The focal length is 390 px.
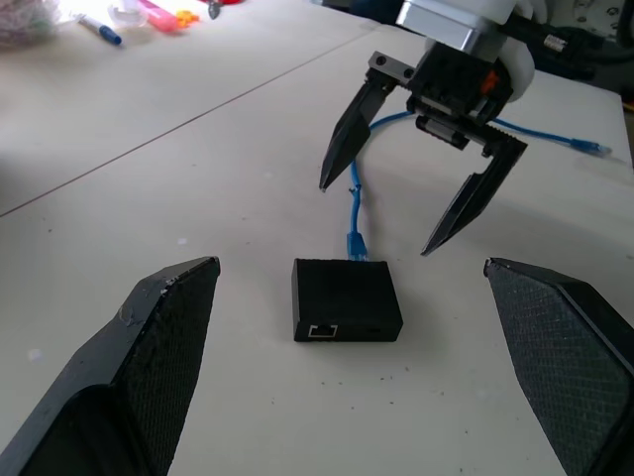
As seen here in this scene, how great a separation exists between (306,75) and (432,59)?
293mm

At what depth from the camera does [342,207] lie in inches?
11.58

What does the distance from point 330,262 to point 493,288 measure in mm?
133

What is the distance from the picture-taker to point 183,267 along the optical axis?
8.7cm

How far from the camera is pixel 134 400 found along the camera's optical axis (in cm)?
6.0

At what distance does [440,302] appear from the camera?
0.775 feet

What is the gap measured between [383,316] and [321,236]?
0.274 ft

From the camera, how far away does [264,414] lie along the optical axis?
6.91 inches

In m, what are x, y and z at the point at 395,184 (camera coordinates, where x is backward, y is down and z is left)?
(-0.323, -0.045, -0.065)

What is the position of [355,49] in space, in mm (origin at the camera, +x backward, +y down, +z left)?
(-564, -275, -55)

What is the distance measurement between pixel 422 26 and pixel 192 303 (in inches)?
6.49

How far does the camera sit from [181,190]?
0.955 ft

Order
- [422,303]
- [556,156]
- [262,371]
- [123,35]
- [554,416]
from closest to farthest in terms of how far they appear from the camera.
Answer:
[554,416] < [262,371] < [422,303] < [556,156] < [123,35]

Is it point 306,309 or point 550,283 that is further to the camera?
point 306,309

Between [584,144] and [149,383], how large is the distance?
1.609 ft

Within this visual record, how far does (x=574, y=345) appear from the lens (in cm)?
6.8

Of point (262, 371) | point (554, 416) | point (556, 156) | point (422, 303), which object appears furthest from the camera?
point (556, 156)

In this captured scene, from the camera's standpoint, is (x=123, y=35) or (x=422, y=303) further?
(x=123, y=35)

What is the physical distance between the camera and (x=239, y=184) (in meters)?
0.302

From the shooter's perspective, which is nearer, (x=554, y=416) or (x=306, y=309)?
(x=554, y=416)

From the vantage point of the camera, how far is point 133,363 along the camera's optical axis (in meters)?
0.060

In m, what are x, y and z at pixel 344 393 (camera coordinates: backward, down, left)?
(-0.188, 0.074, -0.013)

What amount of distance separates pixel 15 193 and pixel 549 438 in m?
0.328
